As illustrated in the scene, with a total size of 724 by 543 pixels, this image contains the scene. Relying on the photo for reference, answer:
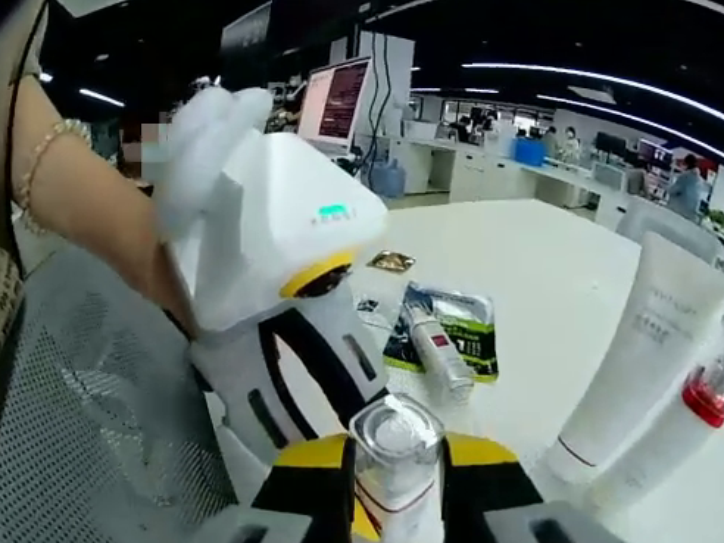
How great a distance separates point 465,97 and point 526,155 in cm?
350.8

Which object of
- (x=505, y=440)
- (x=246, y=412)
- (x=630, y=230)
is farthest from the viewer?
(x=630, y=230)

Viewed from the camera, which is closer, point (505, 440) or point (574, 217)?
point (505, 440)

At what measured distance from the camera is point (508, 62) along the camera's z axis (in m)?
3.841

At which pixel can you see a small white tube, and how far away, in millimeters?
(436, 345), 266 millimeters

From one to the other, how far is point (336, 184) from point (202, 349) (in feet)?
0.266

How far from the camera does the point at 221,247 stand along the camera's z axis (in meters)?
0.081

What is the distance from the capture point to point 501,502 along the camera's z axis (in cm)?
5.3

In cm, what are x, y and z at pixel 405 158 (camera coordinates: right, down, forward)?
(49.7, -138.8, 357.1)

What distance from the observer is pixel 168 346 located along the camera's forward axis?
10.38 inches

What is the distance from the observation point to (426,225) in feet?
2.132

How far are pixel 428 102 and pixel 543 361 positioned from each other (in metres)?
6.086

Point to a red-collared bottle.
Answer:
[699,396]

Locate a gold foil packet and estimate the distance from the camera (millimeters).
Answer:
(390, 261), 492 millimeters

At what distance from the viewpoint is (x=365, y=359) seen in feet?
0.506

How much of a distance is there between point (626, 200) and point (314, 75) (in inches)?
93.28

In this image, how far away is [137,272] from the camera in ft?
0.418

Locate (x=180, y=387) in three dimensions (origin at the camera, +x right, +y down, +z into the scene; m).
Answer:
(-0.171, 0.101, 0.235)

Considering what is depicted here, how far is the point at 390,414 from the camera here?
0.329 ft

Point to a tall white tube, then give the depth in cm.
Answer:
[637, 359], 11.3 cm

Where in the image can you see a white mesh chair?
(93, 448)

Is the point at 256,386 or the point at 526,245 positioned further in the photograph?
the point at 526,245
